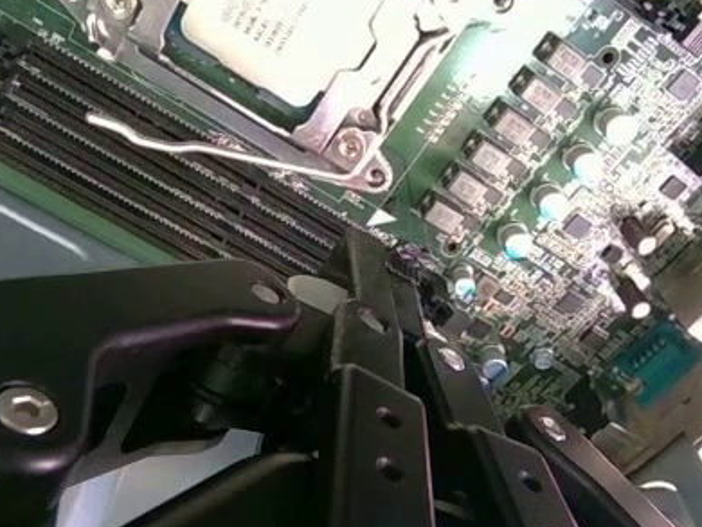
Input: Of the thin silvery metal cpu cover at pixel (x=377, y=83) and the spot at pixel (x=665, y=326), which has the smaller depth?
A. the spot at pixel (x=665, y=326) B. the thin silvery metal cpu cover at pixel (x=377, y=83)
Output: B.
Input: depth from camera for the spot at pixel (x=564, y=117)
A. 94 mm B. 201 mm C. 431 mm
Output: B.
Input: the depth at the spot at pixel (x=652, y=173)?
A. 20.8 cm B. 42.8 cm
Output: A.
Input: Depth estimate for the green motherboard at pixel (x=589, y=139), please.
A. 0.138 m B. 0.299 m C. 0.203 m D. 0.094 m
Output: C.
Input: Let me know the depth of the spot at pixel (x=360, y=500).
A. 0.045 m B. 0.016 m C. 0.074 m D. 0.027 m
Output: C.
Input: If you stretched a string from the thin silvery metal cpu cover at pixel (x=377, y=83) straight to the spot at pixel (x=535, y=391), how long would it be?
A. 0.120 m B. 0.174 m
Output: A.
